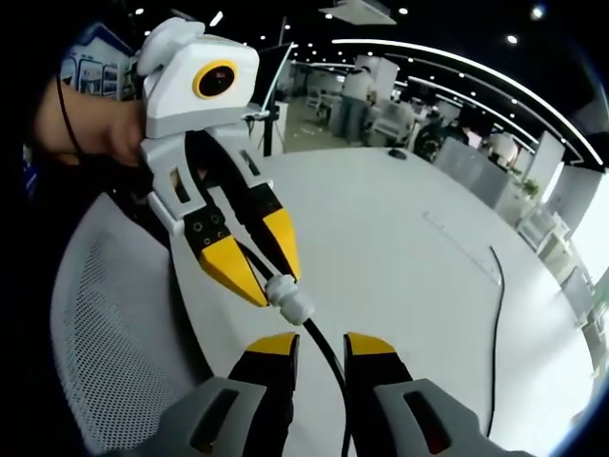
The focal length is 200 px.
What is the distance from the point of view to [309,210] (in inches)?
16.89

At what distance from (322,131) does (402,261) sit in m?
3.81

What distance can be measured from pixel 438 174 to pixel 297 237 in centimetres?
86.1

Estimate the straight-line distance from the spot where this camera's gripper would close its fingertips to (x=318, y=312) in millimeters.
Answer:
146

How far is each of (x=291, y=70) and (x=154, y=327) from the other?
5822 millimetres

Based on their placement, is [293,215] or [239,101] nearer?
[239,101]

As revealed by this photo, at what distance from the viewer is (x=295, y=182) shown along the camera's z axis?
510mm

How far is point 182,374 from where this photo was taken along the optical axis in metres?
0.16

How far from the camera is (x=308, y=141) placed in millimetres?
2988

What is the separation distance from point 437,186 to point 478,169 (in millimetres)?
387

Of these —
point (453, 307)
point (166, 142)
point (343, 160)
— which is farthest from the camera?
point (343, 160)

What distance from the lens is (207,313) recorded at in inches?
9.16

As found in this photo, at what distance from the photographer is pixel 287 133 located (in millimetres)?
3177

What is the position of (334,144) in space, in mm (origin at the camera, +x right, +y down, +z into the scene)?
(342, -1533, 3079)

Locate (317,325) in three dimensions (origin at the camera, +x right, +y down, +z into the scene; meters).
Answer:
(0.005, 0.118, 0.252)

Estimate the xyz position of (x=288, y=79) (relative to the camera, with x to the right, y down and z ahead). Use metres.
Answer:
(-0.648, -4.081, 4.029)

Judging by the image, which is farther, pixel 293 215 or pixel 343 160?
pixel 343 160

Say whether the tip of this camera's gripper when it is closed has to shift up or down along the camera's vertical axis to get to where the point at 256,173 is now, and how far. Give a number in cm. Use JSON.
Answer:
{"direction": "up", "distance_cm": 10.6}

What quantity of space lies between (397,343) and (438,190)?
65.7 centimetres

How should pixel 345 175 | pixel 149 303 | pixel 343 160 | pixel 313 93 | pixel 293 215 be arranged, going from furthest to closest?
1. pixel 313 93
2. pixel 343 160
3. pixel 345 175
4. pixel 293 215
5. pixel 149 303

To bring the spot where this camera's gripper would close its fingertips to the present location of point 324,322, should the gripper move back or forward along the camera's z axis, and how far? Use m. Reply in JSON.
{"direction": "forward", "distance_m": 0.130}

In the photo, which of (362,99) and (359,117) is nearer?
(362,99)

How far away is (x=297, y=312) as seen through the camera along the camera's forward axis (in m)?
0.11

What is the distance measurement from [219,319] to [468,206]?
0.91 meters

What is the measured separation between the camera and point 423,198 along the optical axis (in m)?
0.58

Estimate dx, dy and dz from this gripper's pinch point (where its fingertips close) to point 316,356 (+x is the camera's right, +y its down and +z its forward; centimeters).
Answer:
(-0.1, 8.6, 9.3)

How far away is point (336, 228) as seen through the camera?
400 mm
